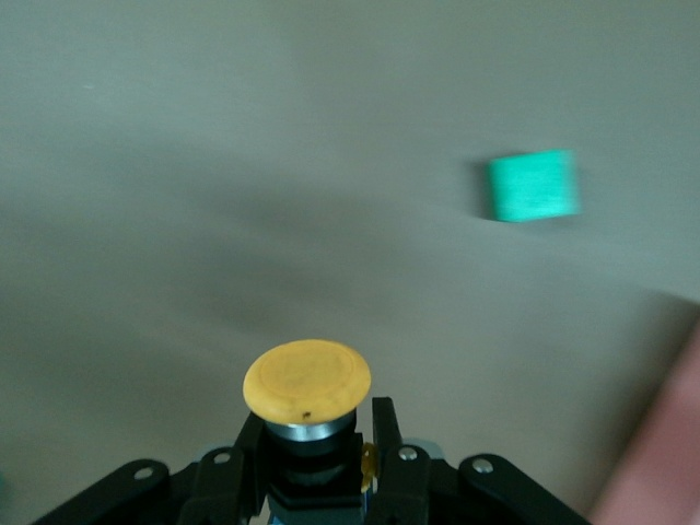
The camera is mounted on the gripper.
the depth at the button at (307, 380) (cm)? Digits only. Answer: 12.7
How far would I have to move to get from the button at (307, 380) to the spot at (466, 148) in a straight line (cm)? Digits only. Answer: 29.4
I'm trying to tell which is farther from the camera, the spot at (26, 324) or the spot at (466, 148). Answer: spot at (26, 324)
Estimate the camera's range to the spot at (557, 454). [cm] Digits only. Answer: 39.3
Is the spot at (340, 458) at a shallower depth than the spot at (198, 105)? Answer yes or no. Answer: yes
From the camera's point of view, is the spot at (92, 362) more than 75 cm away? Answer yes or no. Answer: no
